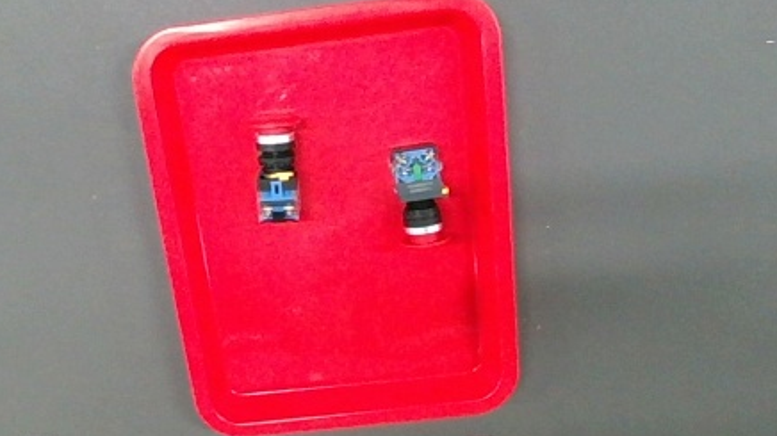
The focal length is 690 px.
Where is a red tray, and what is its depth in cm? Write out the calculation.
Position in the image: (325, 322)
Edge pixels: (310, 10), (366, 425)
Size in the image = sqrt((366 - 310)^2 + (425 - 10)^2) = 419 px
Real size: about 33.4 cm
Depth = focal length * real size / size in the image = 690 * 33.4 / 419 = 55.0 cm
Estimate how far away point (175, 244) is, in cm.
54.1
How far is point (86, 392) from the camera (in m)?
0.599
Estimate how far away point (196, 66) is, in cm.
52.2
